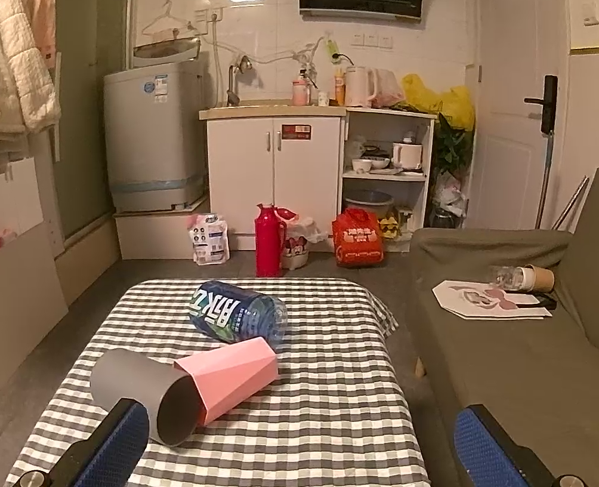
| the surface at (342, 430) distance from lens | 0.32 m |
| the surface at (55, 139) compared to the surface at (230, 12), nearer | the surface at (55, 139) |
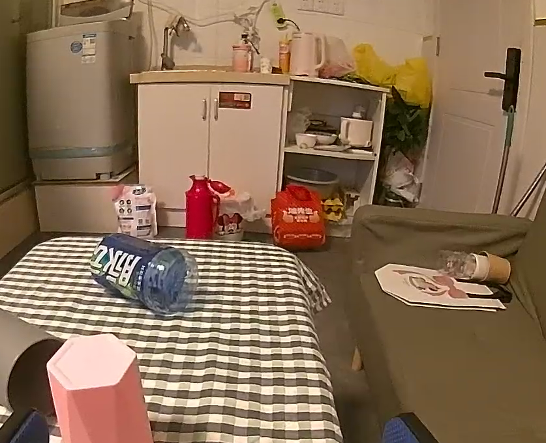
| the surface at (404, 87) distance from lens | 1.97 m |
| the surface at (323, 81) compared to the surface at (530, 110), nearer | the surface at (530, 110) |
